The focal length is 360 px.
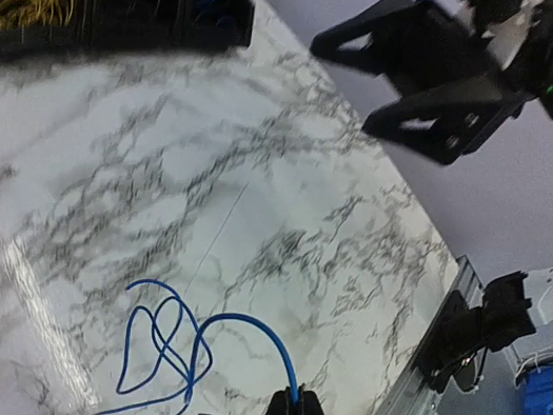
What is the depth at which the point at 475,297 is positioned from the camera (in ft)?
1.921

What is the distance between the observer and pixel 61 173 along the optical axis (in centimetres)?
27.5

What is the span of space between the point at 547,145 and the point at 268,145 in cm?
47.1

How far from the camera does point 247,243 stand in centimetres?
35.5

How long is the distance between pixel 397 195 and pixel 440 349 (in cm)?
26.2

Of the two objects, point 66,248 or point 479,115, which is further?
point 66,248

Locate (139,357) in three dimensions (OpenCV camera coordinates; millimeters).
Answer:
(-107, 114, 244)

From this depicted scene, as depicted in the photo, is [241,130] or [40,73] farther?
[241,130]

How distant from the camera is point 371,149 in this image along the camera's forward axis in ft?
1.965

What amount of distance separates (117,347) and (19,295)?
85 millimetres

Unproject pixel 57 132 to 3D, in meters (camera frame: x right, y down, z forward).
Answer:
(-0.208, -0.073, 0.290)

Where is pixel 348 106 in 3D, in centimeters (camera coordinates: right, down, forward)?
(13.1, -18.6, 63.0)

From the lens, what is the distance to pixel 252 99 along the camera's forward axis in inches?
18.75

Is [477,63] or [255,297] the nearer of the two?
[477,63]

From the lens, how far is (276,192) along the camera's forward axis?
0.414 metres

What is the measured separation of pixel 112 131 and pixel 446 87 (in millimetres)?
300

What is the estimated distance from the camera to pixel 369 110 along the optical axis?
25.25 inches

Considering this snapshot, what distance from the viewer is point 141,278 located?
10.91 inches

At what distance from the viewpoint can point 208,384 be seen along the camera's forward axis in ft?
0.860

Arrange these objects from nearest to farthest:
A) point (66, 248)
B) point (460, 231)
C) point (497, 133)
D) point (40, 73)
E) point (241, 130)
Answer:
point (66, 248) < point (40, 73) < point (241, 130) < point (497, 133) < point (460, 231)

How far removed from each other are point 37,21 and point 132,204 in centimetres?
24.3

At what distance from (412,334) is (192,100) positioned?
41.2 cm

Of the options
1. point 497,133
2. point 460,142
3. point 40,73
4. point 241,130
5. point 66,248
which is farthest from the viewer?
point 497,133
